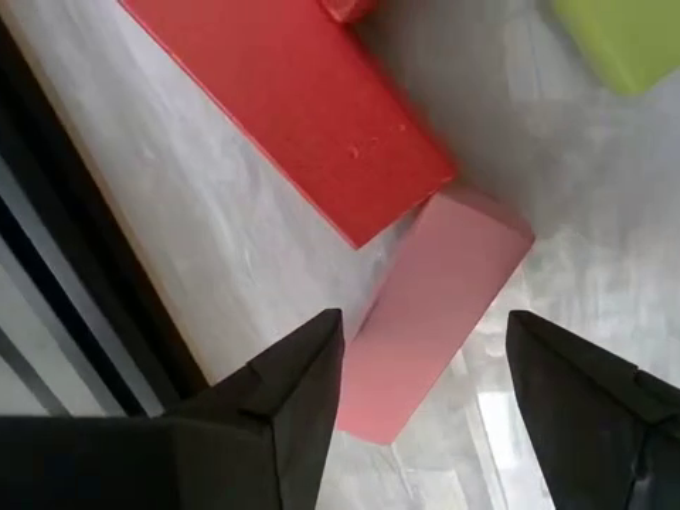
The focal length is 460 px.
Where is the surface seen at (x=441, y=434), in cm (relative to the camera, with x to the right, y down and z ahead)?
(3.3, 5.8, 14.6)

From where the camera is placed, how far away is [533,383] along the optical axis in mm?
92

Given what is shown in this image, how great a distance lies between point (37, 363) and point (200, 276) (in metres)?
0.07

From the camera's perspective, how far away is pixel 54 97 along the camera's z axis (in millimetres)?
115

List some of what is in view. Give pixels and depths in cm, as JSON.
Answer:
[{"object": "lime block", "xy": [642, 34], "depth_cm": 7.6}, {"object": "red block", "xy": [296, 98], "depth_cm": 9.1}, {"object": "pink block", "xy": [432, 306], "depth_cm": 10.6}]

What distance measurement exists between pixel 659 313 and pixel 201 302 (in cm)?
12.6

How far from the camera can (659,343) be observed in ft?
0.39

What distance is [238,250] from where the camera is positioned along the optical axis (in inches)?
4.96

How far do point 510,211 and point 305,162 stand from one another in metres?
0.05

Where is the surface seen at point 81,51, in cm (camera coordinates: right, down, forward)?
(-5.9, -4.6, 10.9)

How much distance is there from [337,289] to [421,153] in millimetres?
50

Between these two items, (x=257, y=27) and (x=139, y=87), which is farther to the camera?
(x=139, y=87)

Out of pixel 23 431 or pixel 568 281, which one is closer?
pixel 23 431

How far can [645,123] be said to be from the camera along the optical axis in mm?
95

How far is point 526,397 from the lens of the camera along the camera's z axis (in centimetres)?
9.8

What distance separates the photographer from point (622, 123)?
96 millimetres

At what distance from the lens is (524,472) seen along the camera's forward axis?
0.15m

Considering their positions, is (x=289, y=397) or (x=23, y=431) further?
(x=289, y=397)
